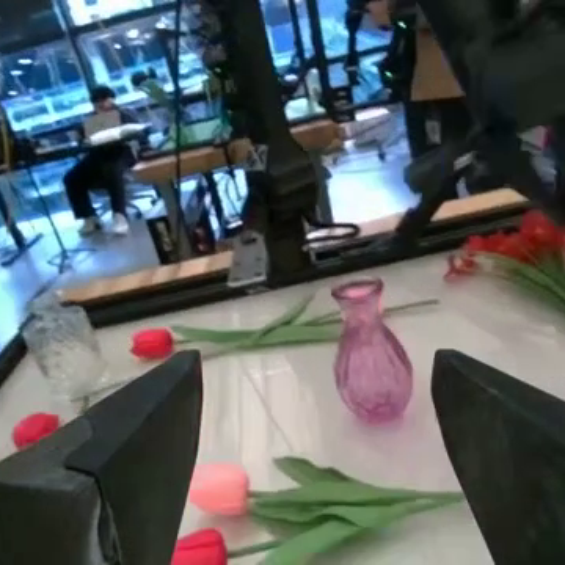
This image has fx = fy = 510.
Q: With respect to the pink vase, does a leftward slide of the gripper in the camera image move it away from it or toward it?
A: away from it
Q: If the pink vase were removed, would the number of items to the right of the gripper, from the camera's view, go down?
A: yes
